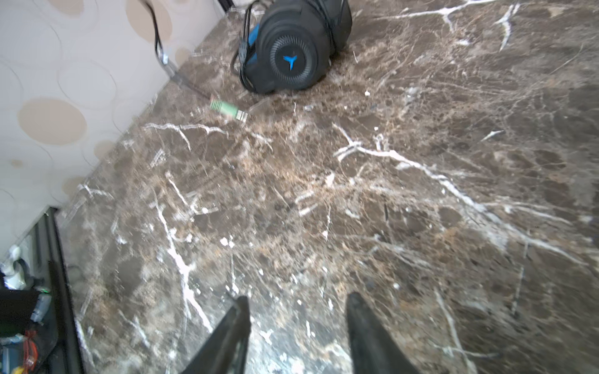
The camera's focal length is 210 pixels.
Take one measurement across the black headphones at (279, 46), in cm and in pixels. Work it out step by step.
True size ≈ 14.7 cm
Edge pixels: (239, 46), (344, 46)
Apparent size = 344 - 239 = 105 px
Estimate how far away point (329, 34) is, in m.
0.27
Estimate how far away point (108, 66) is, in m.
0.53
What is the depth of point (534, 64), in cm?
20.2
